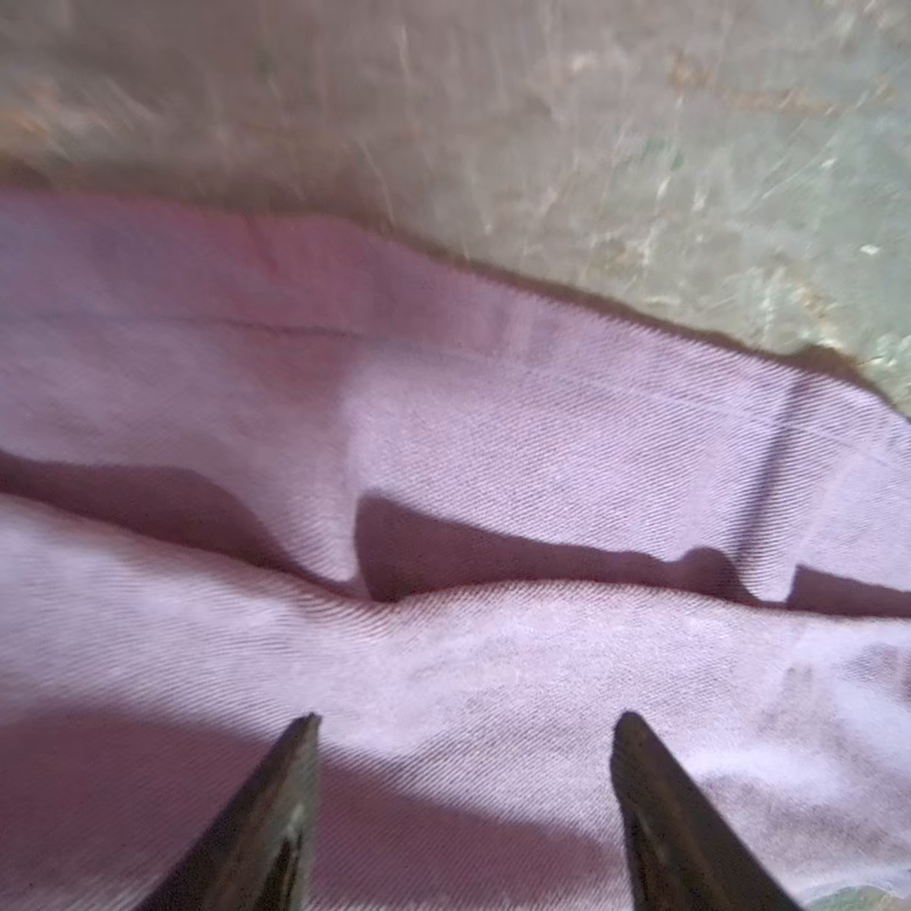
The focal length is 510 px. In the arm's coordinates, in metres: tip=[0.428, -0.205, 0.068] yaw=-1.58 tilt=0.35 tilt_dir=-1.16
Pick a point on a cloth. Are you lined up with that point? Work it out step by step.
Cloth: at (175, 476)
Where the gripper would land: (406, 583)
Offset right in the image: about -0.051 m
Offset up in the image: about 0.036 m
Image right, in the arm's axes = (cos(yaw), sin(yaw)) = (cos(-1.58), sin(-1.58)) = (-0.009, -1.000)
Image up, in the arm's axes = (-sin(yaw), cos(yaw)) = (1.000, -0.009)
Move = offset right * image right + offset up * image up = -0.051 * (-0.009, -1.000) + 0.036 * (1.000, -0.009) = (0.036, 0.051) m
New position = tip + move = (0.428, -0.205) + (0.036, 0.051) = (0.464, -0.154) m
Length of the move = sqrt(0.036^2 + 0.051^2) = 0.062 m
Lined up (within 0.02 m)? 0.062 >= 0.02, so no
